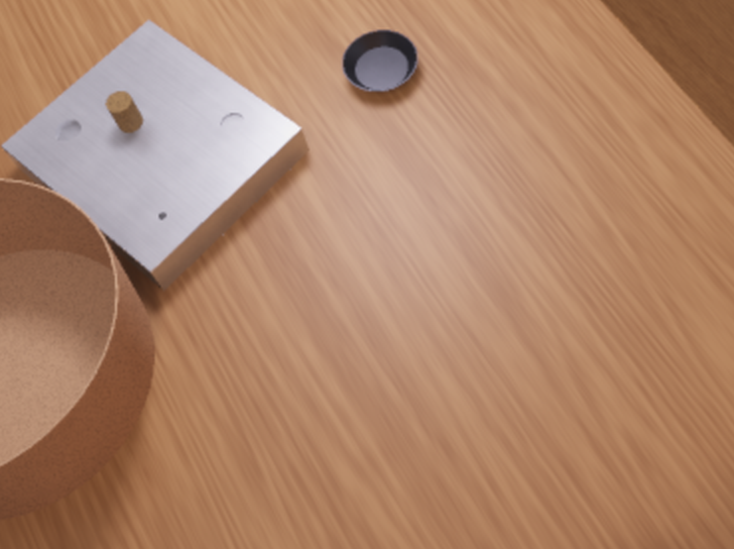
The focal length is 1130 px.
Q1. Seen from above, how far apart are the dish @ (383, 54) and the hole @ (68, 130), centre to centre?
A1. 24 centimeters

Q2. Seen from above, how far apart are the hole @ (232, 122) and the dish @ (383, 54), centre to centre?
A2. 13 centimeters

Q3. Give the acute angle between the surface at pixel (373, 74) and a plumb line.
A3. 89 degrees

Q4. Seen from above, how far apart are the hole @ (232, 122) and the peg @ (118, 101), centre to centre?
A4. 8 centimeters

